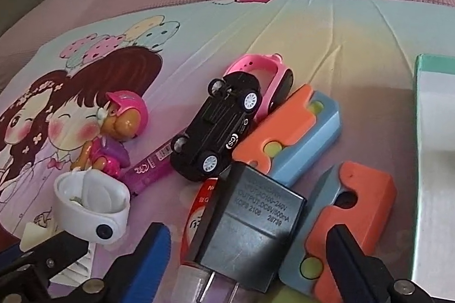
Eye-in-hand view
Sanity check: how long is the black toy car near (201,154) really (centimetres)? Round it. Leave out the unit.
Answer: 7
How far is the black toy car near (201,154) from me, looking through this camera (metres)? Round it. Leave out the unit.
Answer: 0.17
